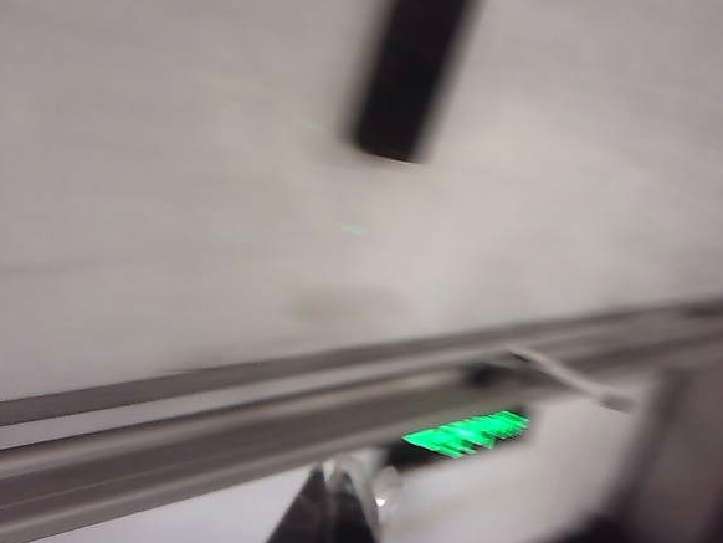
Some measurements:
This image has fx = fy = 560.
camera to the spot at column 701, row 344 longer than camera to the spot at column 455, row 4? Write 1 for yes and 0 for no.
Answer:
1
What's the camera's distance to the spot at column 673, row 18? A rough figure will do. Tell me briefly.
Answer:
It's about 47 centimetres away.
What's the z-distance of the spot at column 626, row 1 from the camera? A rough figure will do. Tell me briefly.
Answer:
The depth is 44 centimetres.
